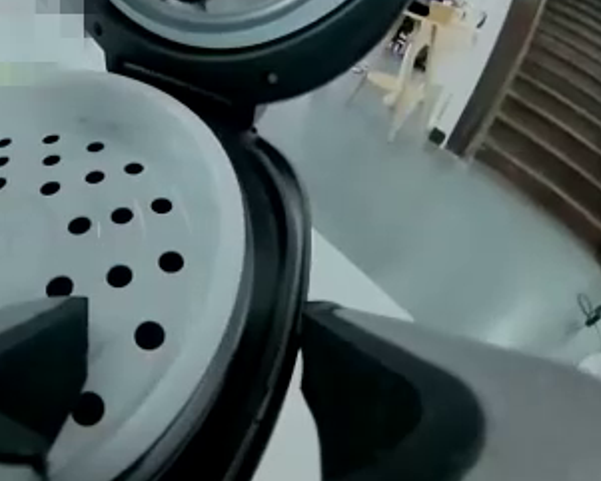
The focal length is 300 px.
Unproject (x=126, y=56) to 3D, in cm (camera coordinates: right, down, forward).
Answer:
(-11.1, -12.1, 15.0)

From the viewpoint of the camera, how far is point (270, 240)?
13.5cm

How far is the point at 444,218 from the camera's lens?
1567mm

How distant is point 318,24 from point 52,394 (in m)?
0.178

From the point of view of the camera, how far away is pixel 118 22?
13.4 cm

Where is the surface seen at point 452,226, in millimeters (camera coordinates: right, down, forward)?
(751, -42, 1545)

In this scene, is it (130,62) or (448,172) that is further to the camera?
(448,172)

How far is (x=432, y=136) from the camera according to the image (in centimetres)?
206.8

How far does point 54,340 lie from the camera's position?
72 mm

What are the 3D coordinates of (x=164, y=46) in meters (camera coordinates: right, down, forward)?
(-0.076, -0.115, 0.142)

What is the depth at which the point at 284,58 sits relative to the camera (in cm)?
13.1

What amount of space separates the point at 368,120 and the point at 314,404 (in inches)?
84.87

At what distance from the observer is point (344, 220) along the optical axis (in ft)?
4.513

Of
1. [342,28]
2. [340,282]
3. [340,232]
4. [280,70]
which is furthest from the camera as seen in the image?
[340,232]

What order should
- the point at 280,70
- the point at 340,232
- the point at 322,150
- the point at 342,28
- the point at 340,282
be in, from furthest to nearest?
the point at 322,150 → the point at 340,232 → the point at 340,282 → the point at 280,70 → the point at 342,28

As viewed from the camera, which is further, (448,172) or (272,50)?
(448,172)

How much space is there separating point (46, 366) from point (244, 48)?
16.3 cm

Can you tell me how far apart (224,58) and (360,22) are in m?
0.074

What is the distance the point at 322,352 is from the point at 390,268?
122.6cm

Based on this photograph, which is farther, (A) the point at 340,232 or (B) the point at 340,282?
(A) the point at 340,232

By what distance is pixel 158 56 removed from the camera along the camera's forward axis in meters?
0.146

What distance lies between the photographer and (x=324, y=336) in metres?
0.104
